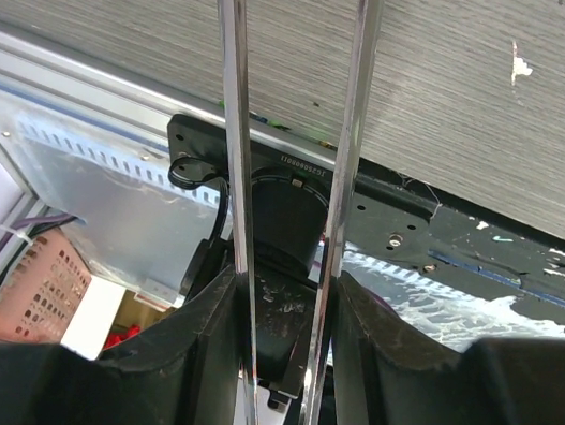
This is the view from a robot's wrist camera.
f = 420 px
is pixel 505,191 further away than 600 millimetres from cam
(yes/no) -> No
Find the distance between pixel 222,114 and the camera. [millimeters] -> 288
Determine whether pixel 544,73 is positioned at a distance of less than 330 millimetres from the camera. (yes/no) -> Yes
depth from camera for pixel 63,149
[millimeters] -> 394
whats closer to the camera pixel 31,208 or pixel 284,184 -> pixel 284,184
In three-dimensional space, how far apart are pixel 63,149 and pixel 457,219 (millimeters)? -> 348
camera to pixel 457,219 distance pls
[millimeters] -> 295
